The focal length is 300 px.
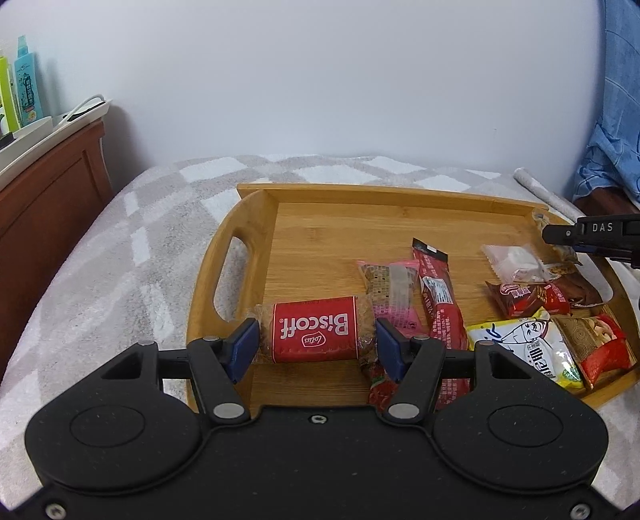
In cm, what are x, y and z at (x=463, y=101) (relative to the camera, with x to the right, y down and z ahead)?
(24.9, -25.9, 41.9)

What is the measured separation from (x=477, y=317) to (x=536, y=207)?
215 mm

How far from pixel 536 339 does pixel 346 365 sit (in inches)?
5.00

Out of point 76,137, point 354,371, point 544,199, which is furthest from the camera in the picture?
point 544,199

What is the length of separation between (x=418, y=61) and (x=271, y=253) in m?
0.388

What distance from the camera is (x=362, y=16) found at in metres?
0.336

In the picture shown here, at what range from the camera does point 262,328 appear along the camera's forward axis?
143 mm

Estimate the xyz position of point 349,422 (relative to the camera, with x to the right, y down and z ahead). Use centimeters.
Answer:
(0.7, 3.7, 5.8)

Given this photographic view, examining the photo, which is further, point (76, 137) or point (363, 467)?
point (76, 137)

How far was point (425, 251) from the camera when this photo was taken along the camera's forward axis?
226mm

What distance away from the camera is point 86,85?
358 millimetres

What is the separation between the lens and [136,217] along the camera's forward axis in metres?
0.311

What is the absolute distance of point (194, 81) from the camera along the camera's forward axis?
0.394 metres

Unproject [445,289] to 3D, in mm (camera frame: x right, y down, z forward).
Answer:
(85, 24, 186)

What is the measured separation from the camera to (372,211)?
0.947 feet

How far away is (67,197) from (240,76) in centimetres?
31.6

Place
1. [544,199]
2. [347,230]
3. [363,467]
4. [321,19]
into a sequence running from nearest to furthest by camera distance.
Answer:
[363,467] < [347,230] < [321,19] < [544,199]

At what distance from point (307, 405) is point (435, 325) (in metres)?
0.087

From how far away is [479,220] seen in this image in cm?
28.7

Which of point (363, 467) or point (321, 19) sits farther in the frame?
point (321, 19)

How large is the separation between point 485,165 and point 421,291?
443 millimetres

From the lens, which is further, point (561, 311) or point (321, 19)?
point (321, 19)

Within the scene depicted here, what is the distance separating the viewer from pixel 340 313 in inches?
5.60
